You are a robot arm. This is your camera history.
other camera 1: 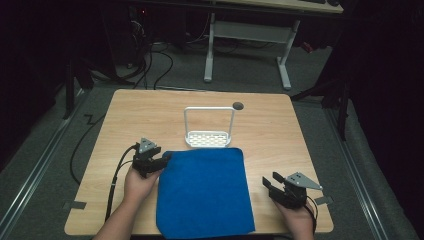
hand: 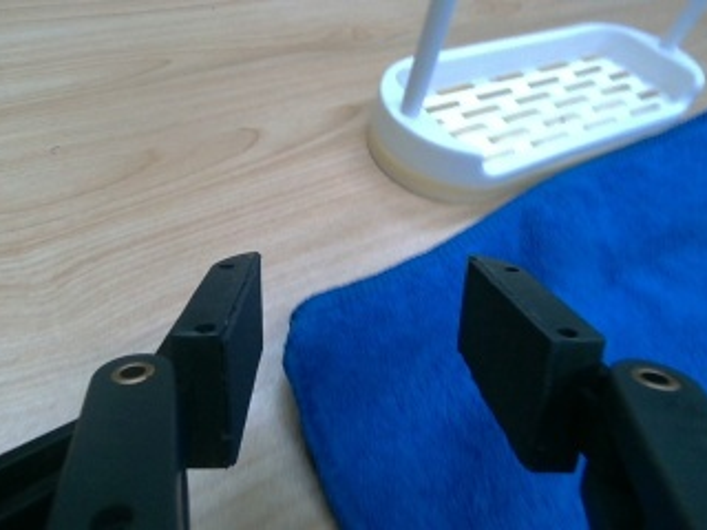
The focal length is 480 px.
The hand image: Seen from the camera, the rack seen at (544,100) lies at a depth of 22.6 cm.
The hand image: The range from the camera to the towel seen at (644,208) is 20.5 cm.
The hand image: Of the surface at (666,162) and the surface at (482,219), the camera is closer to the surface at (482,219).
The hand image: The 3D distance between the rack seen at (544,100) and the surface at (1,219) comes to 22.6 cm.
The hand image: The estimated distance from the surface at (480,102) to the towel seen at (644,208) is 8.0 cm.
